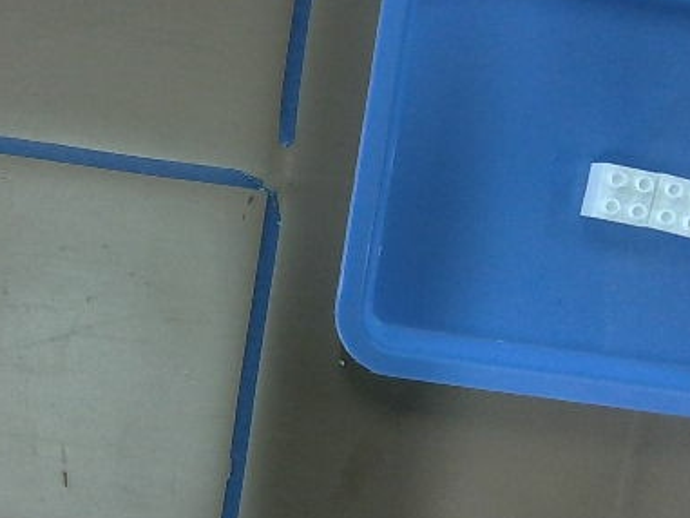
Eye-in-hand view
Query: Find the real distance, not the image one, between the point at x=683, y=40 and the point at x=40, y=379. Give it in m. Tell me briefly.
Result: The point at x=40, y=379 lies at a distance from the point at x=683, y=40 of about 0.437m.
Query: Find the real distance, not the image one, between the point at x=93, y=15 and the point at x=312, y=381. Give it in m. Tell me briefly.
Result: The point at x=312, y=381 lies at a distance from the point at x=93, y=15 of about 0.256m.
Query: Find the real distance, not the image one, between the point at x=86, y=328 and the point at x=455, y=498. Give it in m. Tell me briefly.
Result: The point at x=455, y=498 lies at a distance from the point at x=86, y=328 of about 0.252m.
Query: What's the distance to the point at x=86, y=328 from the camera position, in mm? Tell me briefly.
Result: Measured from the camera, the point at x=86, y=328 is 499mm away.
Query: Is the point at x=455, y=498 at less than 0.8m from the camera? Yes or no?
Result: Yes.
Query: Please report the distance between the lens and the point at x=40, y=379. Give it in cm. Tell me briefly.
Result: Along the camera's viewing axis, the point at x=40, y=379 is 49.9cm out.
